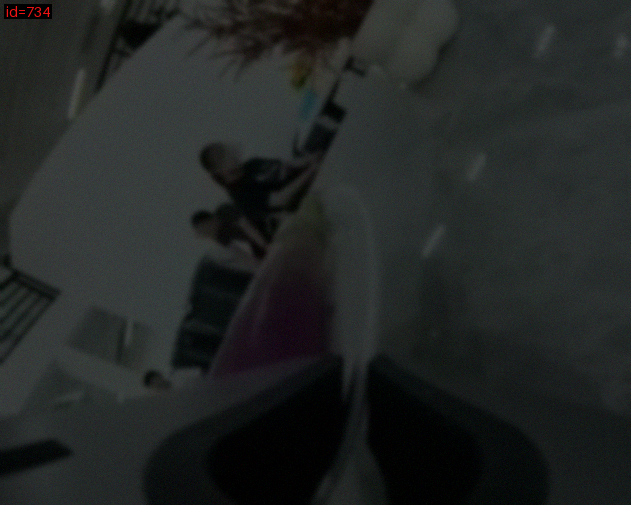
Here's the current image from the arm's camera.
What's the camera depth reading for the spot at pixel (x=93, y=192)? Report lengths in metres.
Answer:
Approximately 3.09 meters.
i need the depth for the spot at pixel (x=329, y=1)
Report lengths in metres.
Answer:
Approximately 0.21 meters.
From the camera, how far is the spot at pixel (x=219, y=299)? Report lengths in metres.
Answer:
Approximately 3.06 meters.
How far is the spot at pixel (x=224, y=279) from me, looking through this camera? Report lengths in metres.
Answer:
Approximately 3.10 meters.
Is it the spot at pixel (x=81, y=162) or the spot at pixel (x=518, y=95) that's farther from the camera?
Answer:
The spot at pixel (x=81, y=162).
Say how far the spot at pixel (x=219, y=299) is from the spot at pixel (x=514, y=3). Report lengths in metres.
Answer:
Approximately 3.16 meters.
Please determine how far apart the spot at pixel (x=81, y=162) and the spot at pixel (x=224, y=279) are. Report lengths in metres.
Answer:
Approximately 2.01 meters.
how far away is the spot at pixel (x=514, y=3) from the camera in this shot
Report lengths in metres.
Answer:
Approximately 0.15 meters.
